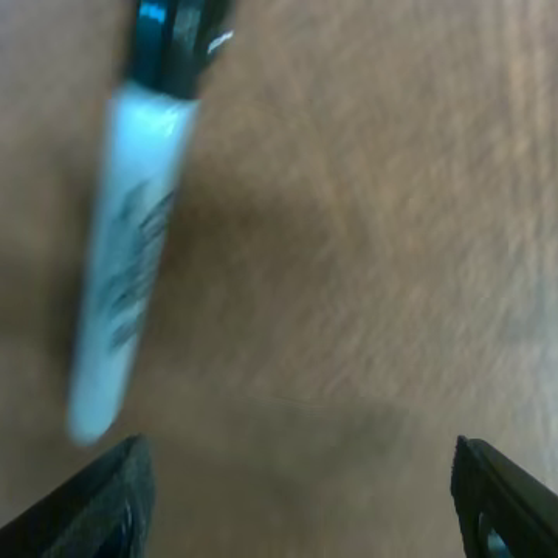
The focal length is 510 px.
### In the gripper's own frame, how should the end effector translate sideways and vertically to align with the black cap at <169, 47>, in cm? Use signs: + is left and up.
2.2, 7.1

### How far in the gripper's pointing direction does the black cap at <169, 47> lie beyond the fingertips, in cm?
1.8

